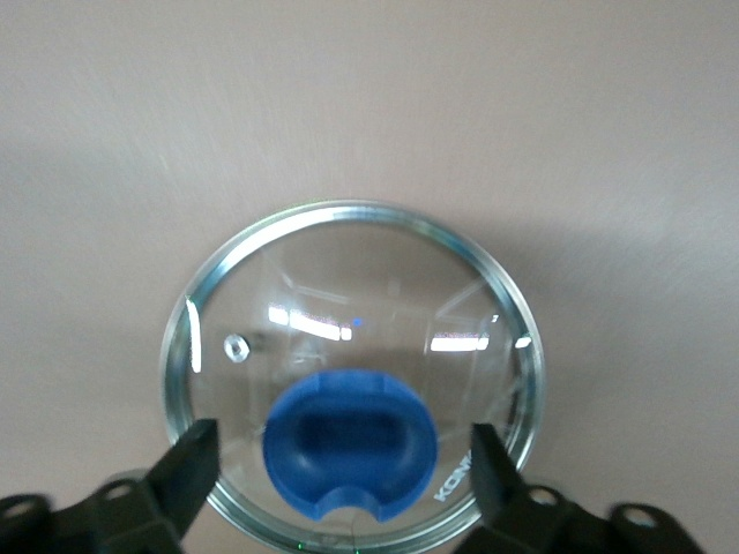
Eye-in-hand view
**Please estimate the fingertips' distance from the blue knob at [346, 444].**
0.8 cm

